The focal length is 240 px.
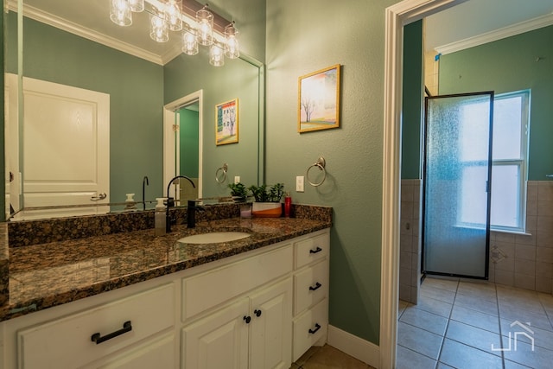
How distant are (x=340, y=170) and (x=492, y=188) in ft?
7.96

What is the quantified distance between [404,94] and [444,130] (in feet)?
2.85

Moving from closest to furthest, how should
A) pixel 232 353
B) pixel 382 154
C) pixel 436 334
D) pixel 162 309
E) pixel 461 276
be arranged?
pixel 162 309, pixel 232 353, pixel 382 154, pixel 436 334, pixel 461 276

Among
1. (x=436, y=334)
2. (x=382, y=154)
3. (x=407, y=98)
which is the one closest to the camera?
(x=382, y=154)

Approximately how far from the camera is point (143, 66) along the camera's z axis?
133 centimetres

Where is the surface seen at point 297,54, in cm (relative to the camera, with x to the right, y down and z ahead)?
(16, -101, 185)

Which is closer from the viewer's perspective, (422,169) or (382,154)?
(382,154)

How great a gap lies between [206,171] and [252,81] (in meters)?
0.89

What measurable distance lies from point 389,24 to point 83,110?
5.52ft

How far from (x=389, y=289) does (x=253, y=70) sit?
192cm

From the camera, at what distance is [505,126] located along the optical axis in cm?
275

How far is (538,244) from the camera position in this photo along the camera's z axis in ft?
8.20

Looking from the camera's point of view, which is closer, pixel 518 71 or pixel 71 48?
pixel 71 48

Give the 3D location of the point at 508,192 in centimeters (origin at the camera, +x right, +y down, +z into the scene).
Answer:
(266, 9, 274)

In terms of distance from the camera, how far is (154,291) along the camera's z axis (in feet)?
2.48

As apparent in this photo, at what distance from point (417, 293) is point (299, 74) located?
2.20m

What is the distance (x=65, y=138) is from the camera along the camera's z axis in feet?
3.53

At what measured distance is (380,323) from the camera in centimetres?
145

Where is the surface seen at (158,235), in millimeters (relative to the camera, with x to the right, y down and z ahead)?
(-578, 250, 1170)

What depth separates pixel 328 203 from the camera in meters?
1.67

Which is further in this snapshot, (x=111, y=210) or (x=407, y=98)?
(x=407, y=98)

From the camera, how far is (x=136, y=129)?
1.32m

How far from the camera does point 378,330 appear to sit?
4.80ft
